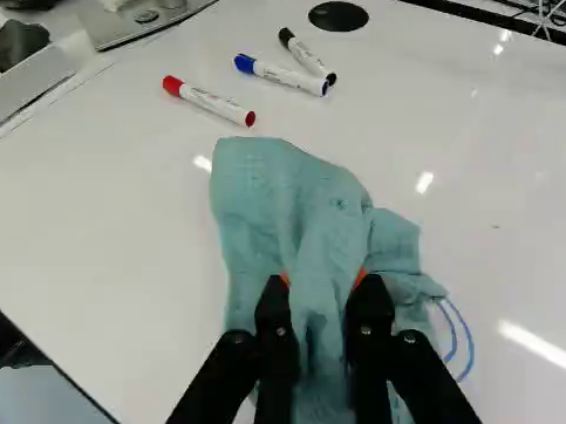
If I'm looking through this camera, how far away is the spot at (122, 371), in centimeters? 19.1 cm
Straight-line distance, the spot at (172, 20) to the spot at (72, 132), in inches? 13.1 in
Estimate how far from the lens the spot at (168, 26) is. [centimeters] 52.8 cm
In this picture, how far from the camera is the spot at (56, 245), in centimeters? 24.9 cm
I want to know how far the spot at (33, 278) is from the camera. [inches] 9.3 in
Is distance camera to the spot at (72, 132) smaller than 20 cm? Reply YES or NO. NO
